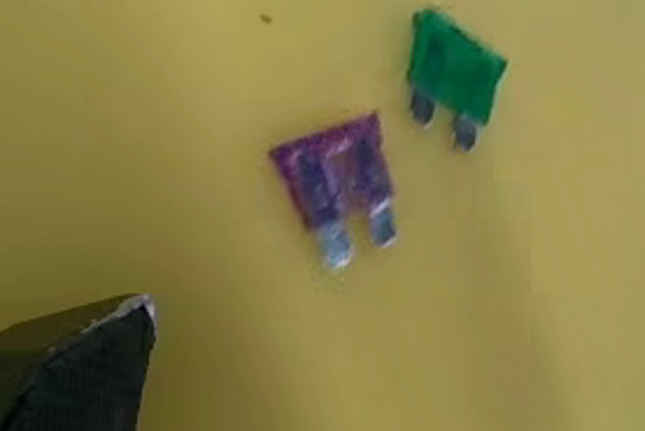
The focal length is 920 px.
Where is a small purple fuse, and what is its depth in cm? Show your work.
Location: (331, 168)
Endpoints: (321, 132), (378, 245)
Apparent size = √((378 − 321)² + (245 − 132)²) = 127 px
Physical size ≈ 1.9 cm
Distance = focal length × physical size ÷ apparent size = 920 × 1.9 ÷ 127 = 13.8 cm
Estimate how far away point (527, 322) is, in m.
0.157
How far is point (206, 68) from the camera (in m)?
0.126
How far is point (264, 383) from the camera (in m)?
0.121
